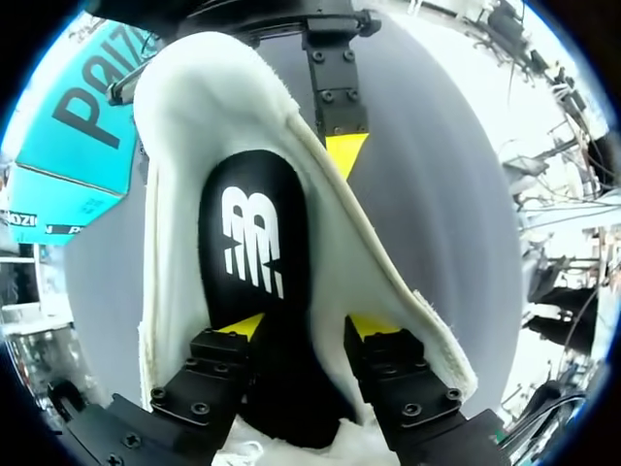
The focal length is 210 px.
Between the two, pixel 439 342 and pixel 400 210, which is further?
pixel 400 210

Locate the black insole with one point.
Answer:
(254, 233)

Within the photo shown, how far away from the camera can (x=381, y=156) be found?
14.2 cm

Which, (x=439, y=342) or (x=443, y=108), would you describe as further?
(x=443, y=108)

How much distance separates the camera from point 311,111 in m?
0.147

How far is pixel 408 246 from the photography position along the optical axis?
137mm

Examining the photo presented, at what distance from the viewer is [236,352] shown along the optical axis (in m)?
0.069

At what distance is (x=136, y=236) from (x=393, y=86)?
0.959ft

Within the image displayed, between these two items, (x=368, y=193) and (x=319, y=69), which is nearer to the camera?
(x=319, y=69)

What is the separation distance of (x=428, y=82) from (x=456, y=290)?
0.214 meters

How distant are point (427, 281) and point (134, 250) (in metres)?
0.265

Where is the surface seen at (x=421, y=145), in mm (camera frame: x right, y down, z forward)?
(94, -78, 142)

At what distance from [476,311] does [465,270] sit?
0.143 ft

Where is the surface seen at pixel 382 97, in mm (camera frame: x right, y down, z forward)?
(66, -128, 146)

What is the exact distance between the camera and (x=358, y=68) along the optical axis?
5.91 inches

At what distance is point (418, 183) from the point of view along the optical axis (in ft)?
0.458

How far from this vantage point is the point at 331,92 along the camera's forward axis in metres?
0.073

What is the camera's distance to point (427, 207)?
0.138m
